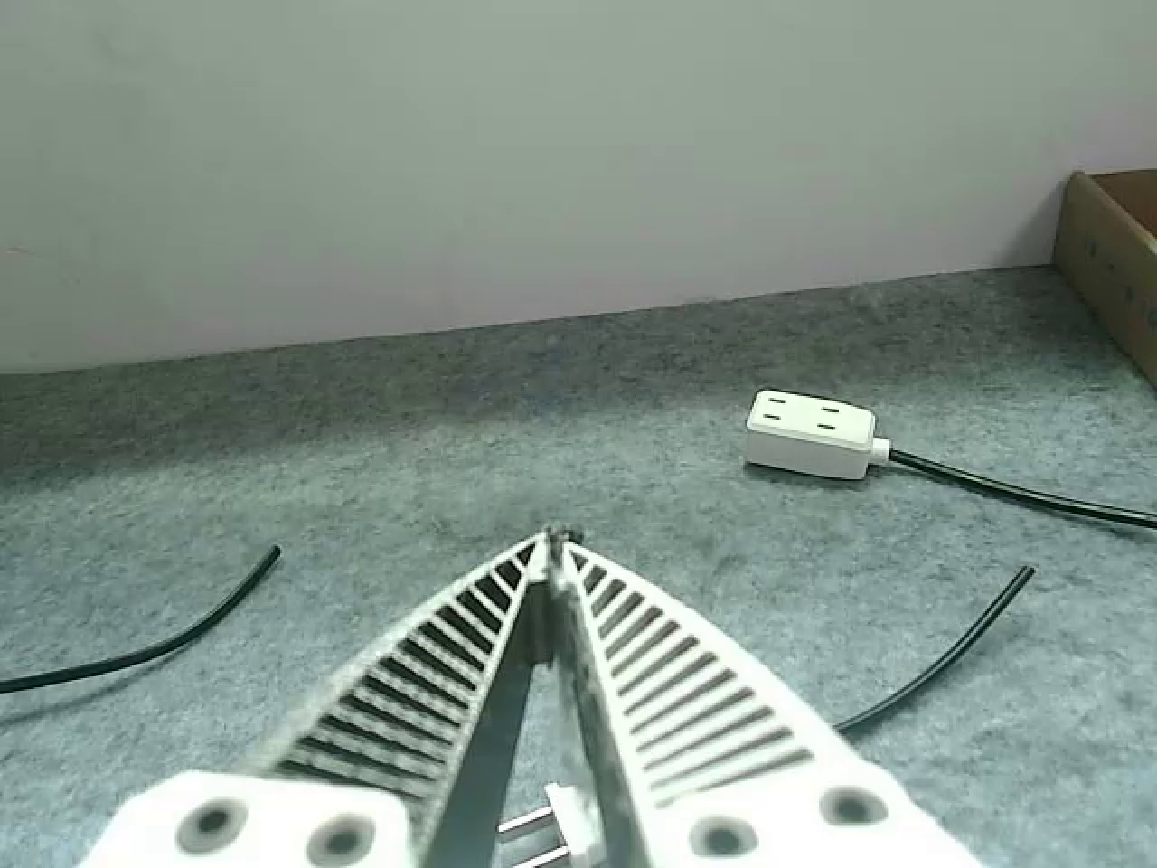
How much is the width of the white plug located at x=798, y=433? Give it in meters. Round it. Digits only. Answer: 0.03
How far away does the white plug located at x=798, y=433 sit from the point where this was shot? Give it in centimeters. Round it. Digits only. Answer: 32
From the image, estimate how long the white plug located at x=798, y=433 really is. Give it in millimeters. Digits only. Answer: 57
